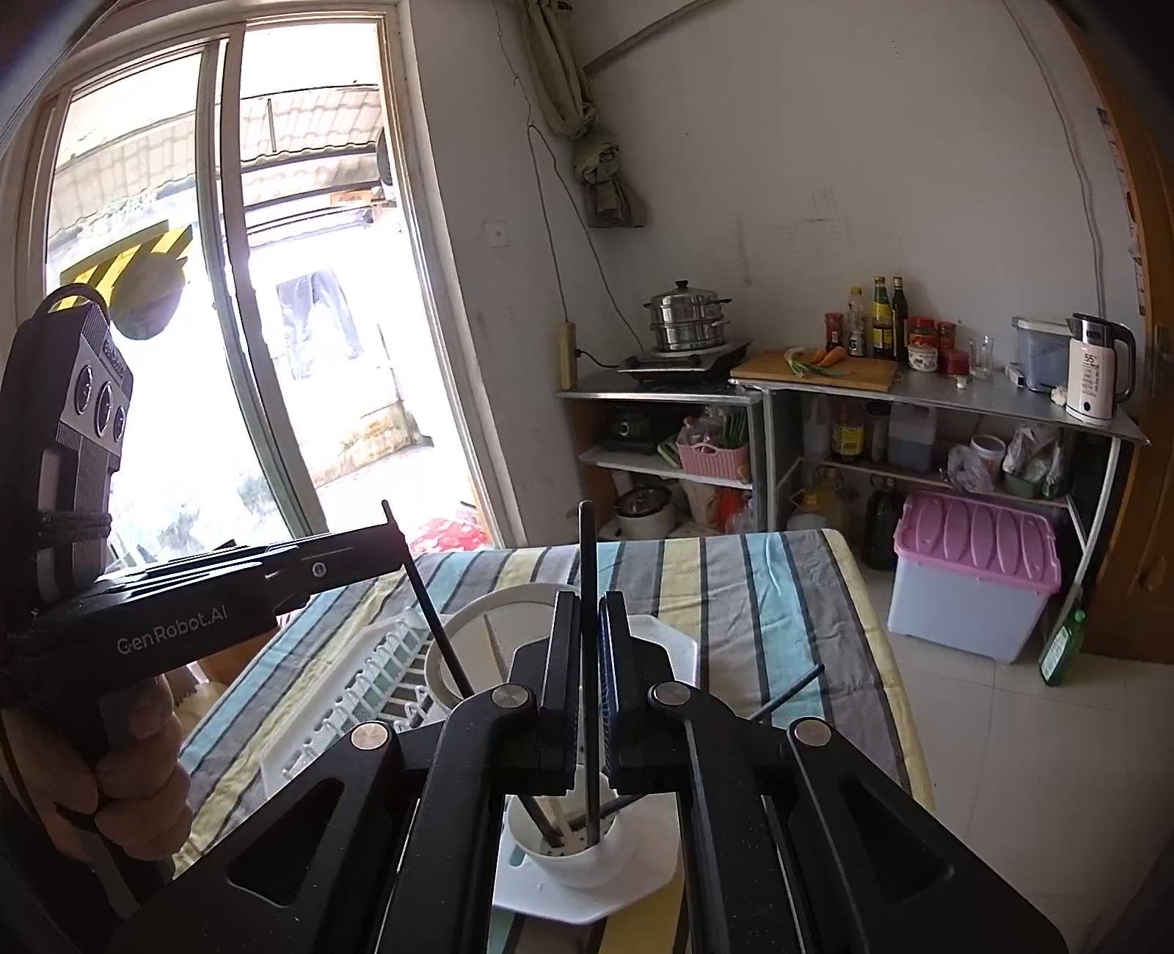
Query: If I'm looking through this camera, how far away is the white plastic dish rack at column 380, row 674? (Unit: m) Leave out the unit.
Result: 0.409
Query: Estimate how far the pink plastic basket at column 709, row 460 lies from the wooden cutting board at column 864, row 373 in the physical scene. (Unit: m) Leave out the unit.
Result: 0.528
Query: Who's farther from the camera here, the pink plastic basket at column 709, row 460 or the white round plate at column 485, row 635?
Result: pink plastic basket
